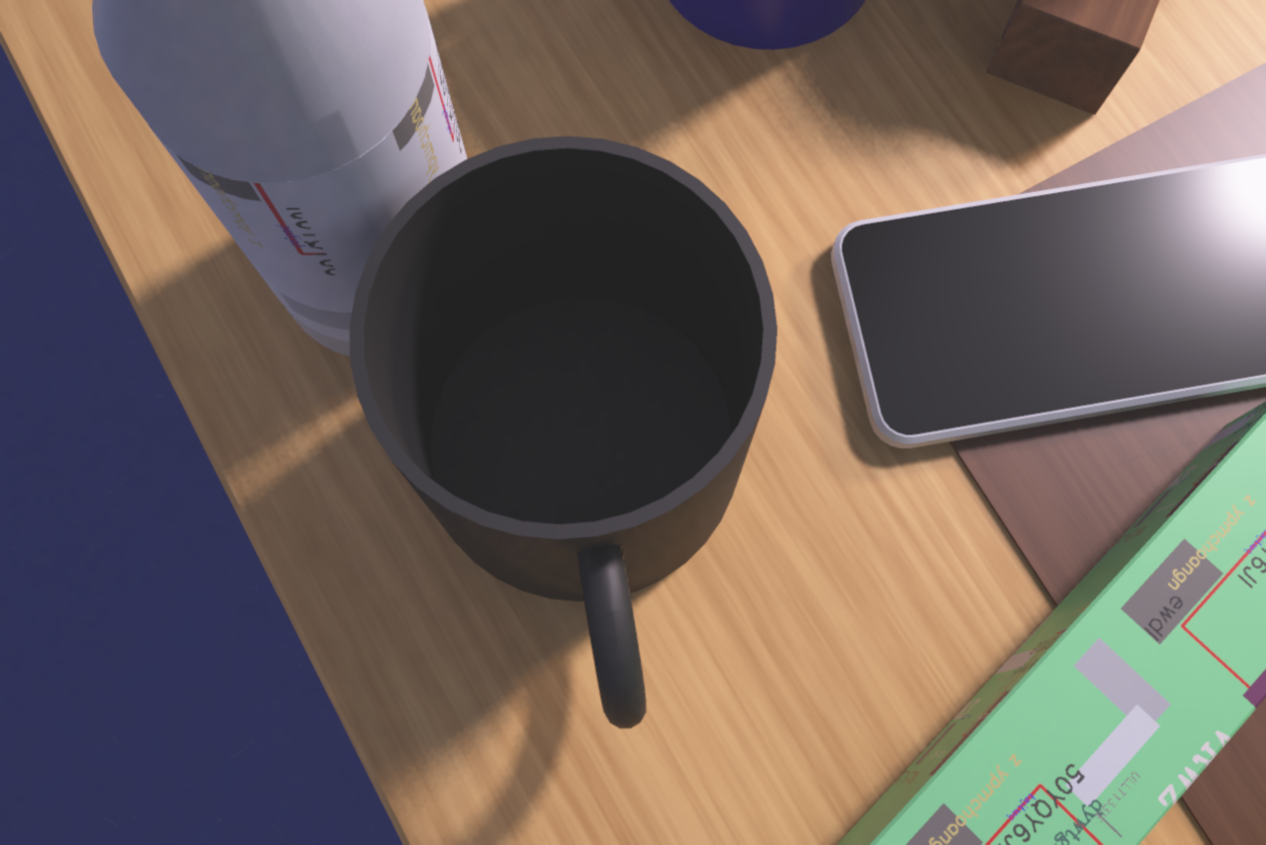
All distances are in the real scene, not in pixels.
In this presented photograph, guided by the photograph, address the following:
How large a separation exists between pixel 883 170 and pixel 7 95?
1.290 meters

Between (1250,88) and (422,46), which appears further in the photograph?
(1250,88)

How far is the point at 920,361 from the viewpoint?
342mm

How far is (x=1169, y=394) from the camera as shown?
0.340 meters

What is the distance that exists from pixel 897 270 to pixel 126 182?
9.14 inches

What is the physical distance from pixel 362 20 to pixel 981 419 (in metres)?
0.198

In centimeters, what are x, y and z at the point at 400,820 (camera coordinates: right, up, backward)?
(-6.1, -10.4, -31.8)

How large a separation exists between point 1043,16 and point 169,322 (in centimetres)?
26.6

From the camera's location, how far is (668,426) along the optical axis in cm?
34.3

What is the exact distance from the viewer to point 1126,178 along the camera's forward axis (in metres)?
0.359

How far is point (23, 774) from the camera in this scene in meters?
1.159

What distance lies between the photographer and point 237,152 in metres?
0.236

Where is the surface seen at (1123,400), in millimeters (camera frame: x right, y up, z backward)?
(136, 6, -339)

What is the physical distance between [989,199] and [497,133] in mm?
149

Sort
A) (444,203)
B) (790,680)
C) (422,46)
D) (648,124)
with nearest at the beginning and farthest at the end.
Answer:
(422,46) → (444,203) → (790,680) → (648,124)

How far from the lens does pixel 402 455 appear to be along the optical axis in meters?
0.250

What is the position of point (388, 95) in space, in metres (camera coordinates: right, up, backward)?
(-0.048, 0.065, -0.241)

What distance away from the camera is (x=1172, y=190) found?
0.357 m

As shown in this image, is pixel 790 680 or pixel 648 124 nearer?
pixel 790 680

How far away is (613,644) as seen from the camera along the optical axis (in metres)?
0.253

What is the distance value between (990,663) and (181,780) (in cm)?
101.8

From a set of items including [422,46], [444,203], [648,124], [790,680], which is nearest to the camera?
[422,46]
